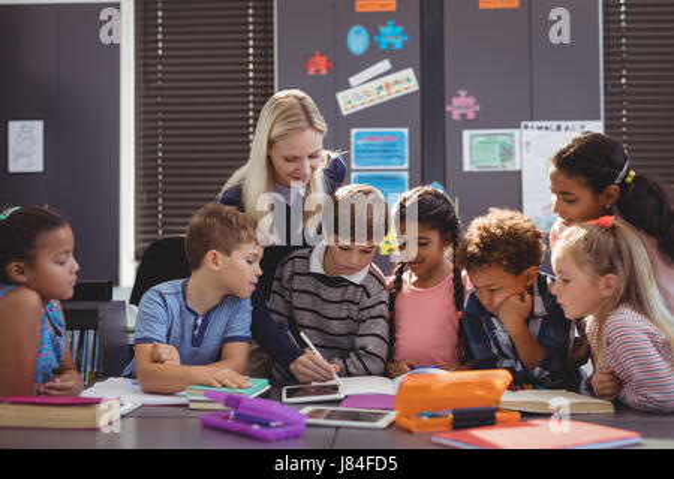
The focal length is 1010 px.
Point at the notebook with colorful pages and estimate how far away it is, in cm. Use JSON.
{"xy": [539, 436], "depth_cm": 196.9}
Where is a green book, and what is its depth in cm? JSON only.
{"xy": [216, 406], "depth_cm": 229.2}
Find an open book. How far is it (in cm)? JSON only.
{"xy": [553, 401], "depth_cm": 229.3}
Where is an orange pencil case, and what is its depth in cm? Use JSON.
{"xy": [448, 397], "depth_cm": 213.8}
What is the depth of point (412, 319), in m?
3.010
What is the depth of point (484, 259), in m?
2.789
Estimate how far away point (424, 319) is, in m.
2.999
